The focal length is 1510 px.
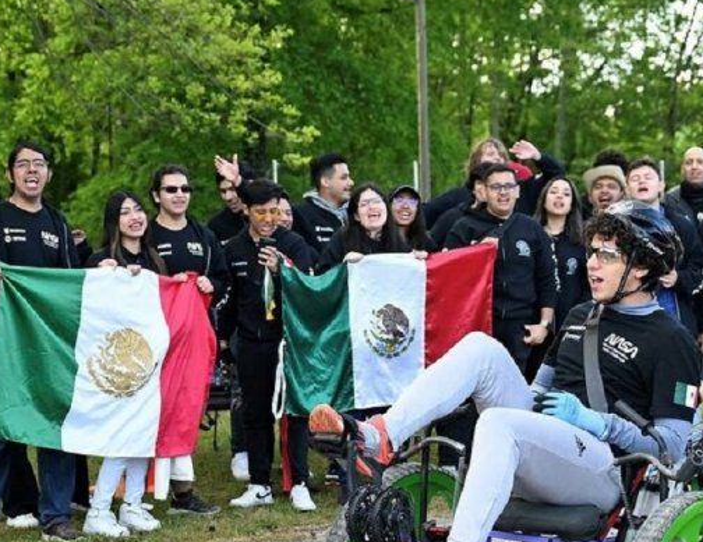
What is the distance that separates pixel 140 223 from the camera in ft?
30.1

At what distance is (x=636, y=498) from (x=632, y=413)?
285mm

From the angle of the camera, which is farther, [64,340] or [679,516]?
[64,340]

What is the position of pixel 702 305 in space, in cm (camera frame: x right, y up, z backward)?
(243, -24, -1040)

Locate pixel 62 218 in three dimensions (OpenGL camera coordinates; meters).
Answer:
(-1.71, 0.31, -8.97)

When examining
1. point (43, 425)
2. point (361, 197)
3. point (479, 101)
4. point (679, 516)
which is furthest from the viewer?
point (479, 101)

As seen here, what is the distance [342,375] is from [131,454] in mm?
1731

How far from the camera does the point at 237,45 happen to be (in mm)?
16482

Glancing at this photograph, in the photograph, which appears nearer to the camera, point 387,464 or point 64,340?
point 387,464

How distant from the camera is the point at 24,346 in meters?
8.73

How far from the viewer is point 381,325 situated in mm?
9976

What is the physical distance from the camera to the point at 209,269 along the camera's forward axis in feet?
31.1

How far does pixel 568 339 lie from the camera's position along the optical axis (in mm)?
5398

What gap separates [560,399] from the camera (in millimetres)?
4735

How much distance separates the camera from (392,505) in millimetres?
4787

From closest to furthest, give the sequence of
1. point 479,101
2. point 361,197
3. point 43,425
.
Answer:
point 43,425
point 361,197
point 479,101

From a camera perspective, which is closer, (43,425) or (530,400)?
(530,400)

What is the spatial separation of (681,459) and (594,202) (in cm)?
548

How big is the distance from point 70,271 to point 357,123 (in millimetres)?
19174

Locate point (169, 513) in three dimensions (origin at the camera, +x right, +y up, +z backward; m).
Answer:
(-1.11, -1.48, -9.18)

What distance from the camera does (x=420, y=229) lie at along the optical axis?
33.6 feet

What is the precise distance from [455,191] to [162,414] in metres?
3.58

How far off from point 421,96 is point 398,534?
627 inches
